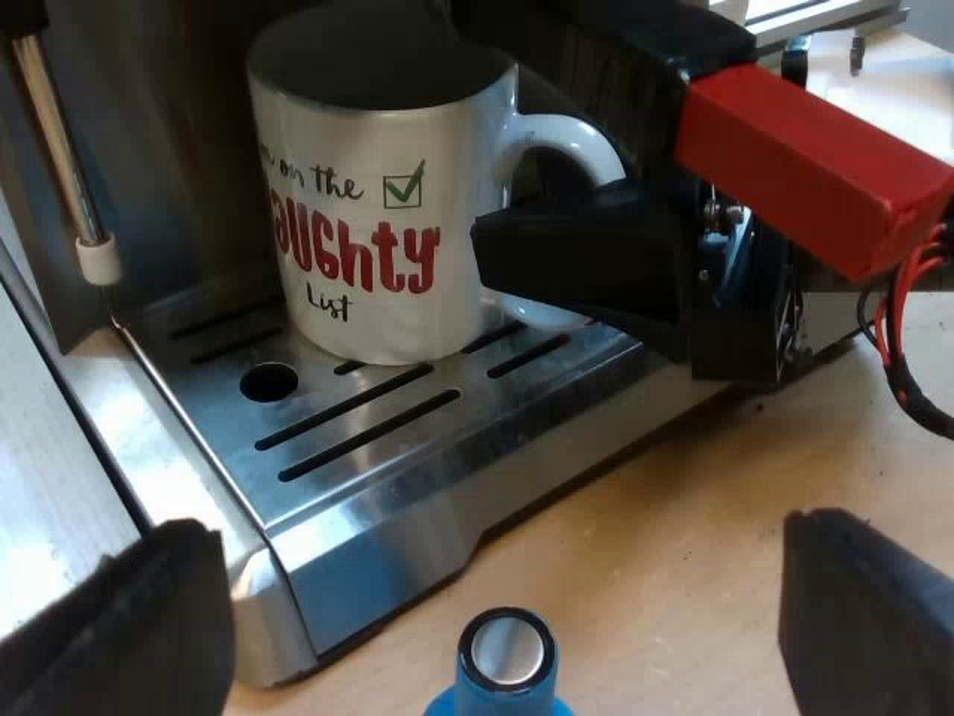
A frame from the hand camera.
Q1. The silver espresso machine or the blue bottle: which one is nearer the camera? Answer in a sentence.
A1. The blue bottle is in front.

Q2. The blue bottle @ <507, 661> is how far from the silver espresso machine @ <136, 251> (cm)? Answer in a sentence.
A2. I get 18.7 centimetres.

